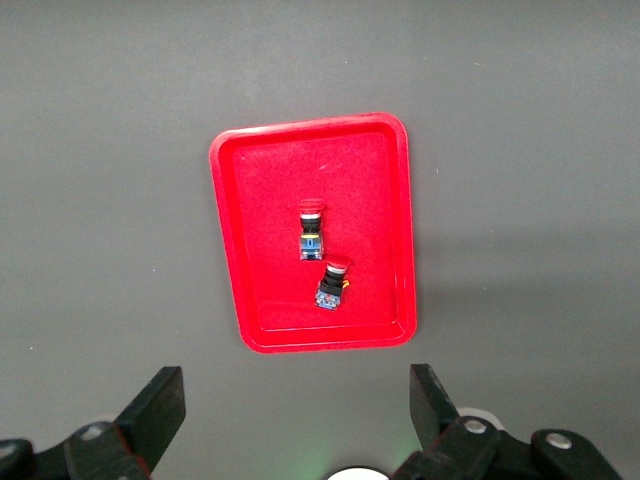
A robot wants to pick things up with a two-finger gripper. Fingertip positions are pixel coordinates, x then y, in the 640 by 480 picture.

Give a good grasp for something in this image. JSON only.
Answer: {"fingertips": [[295, 230], [328, 230]]}

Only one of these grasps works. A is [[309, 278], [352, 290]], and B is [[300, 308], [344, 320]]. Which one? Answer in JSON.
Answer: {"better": "A", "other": "misses"}

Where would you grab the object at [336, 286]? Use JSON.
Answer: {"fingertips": [[314, 277], [349, 287]]}

